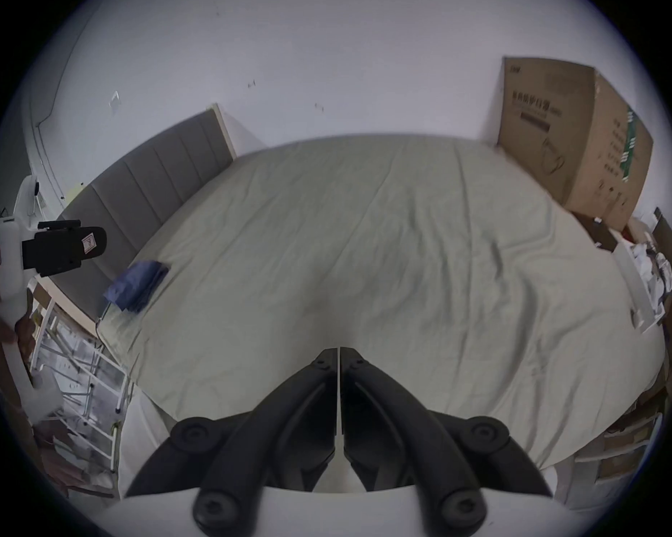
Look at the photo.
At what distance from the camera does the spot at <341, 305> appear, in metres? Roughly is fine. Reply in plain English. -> In this image, the depth of the spot at <341, 305> is roughly 0.29 m.
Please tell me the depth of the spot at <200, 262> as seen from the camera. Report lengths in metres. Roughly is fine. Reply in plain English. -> The estimated depth of the spot at <200, 262> from the camera is 0.42 m.
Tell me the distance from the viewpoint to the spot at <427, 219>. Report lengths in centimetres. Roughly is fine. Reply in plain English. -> The distance between the lens and the spot at <427, 219> is 38 cm.
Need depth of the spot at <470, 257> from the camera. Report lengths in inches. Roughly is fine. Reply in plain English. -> The spot at <470, 257> has a depth from the camera of 12 in.
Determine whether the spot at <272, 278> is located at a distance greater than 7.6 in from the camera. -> Yes
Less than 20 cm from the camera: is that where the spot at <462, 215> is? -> No
